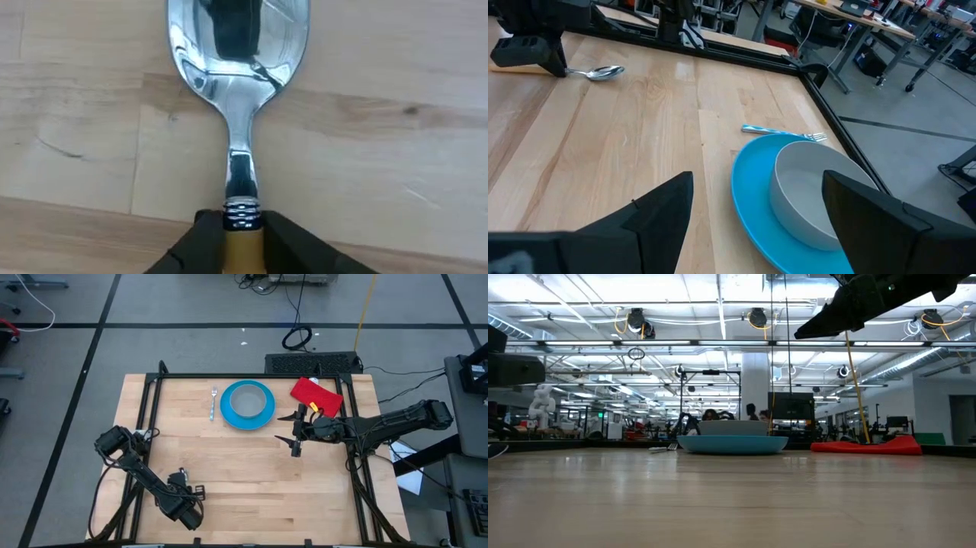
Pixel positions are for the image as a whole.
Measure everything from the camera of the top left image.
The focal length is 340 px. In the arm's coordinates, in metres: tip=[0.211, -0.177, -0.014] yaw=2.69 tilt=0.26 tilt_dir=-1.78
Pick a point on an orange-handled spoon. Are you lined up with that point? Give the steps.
Orange-handled spoon: pixel (239, 41)
Going straight down, the gripper lands at: (245, 227)
Error right in the picture ~ -0.002 m
Error up in the picture ~ 0.057 m
Picture right, in the arm's axes = (cos(yaw), sin(yaw)) = (cos(2.69), sin(2.69)) = (-0.900, 0.436)
Picture up, in the arm's axes = (-sin(yaw), cos(yaw)) = (-0.436, -0.900)
Move = error right * picture right + error up * picture up = -0.002 * (-0.900, 0.436) + 0.057 * (-0.436, -0.900) = (-0.023, -0.052) m
Target = tip + move = (0.211, -0.177) + (-0.023, -0.052) = (0.188, -0.229) m
Distance to move = sqrt((-0.023)**2 + (-0.052)**2) = 0.057 m
Lined up (within 0.02 m)? 0.057 >= 0.02, so no
